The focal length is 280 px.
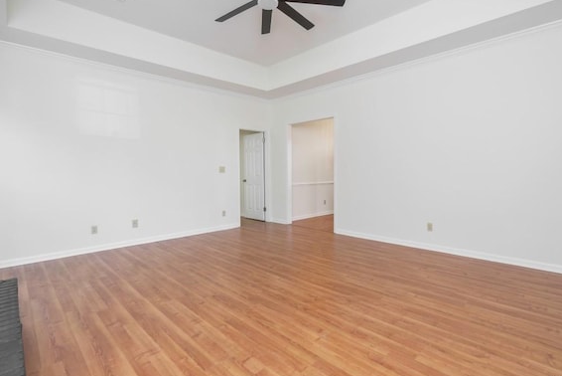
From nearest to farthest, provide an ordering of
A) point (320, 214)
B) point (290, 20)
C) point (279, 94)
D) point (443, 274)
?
point (443, 274)
point (290, 20)
point (279, 94)
point (320, 214)

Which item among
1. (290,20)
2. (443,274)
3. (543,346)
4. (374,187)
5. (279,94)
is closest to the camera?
(543,346)

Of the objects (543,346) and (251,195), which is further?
(251,195)

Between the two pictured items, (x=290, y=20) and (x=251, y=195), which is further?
(x=251, y=195)

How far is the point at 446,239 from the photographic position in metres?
3.95

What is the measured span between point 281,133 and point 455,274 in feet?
14.6

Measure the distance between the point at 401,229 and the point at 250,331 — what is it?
3219mm

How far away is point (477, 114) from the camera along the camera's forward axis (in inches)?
142

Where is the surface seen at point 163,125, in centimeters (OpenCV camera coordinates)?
(-211, -113, 505)

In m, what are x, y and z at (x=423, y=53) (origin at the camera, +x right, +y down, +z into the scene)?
(2.06, -1.95, 3.84)

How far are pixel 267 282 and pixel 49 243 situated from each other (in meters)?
3.28

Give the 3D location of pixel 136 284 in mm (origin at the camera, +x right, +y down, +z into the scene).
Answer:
(-1543, 1034, 3065)

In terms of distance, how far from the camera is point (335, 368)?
1.69 meters

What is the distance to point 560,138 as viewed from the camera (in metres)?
3.03

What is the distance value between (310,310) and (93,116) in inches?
169

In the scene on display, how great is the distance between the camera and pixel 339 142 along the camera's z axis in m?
5.24

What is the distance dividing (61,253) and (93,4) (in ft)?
11.2

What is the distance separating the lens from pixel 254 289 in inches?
113

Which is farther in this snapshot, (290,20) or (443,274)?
(290,20)

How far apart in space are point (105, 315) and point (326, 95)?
481 cm

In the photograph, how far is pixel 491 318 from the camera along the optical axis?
7.16 feet

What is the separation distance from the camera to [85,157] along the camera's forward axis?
4.33 meters

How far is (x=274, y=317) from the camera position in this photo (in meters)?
2.31
